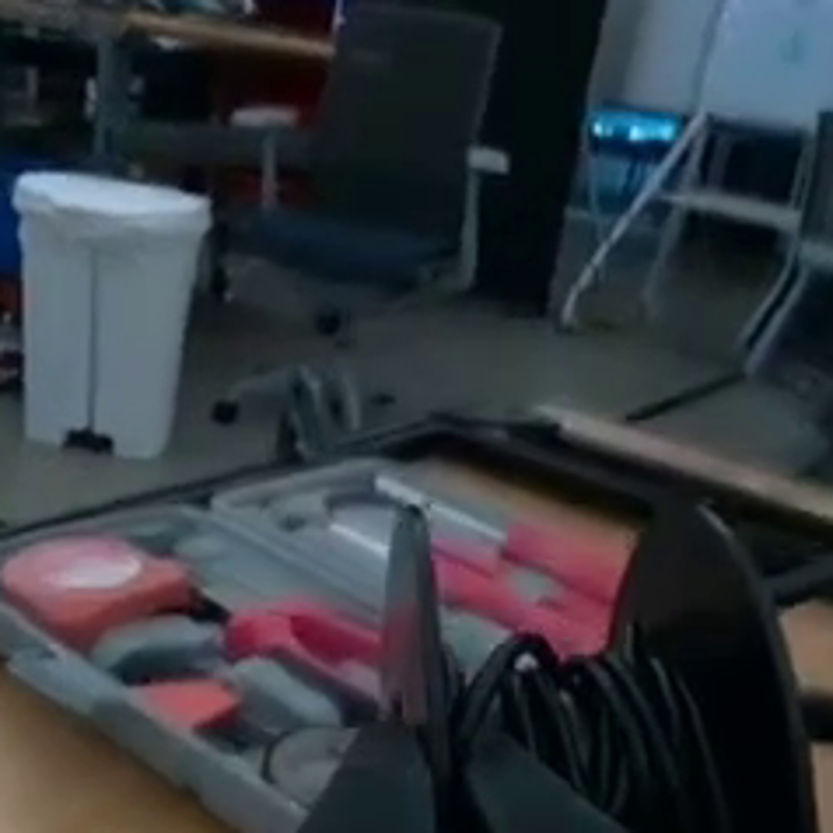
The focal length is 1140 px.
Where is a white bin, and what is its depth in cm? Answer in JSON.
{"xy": [110, 229], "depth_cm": 248.8}
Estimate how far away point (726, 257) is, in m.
4.439
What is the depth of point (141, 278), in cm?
255.2
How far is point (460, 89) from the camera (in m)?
3.032
